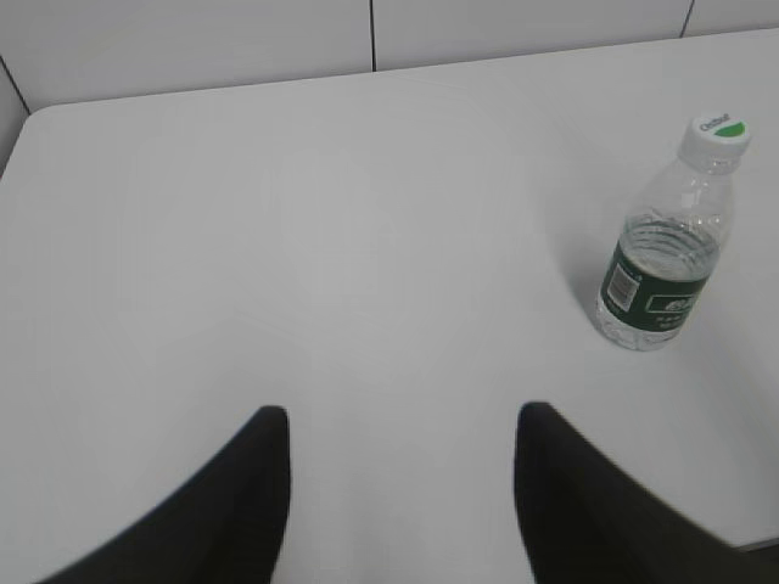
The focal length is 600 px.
the bottle side relative to gripper (left/right) - Right
the cap approach depth from fingertips - 9.6 inches
vertical TCP jog to the cap in wrist frame - 1.1 inches up
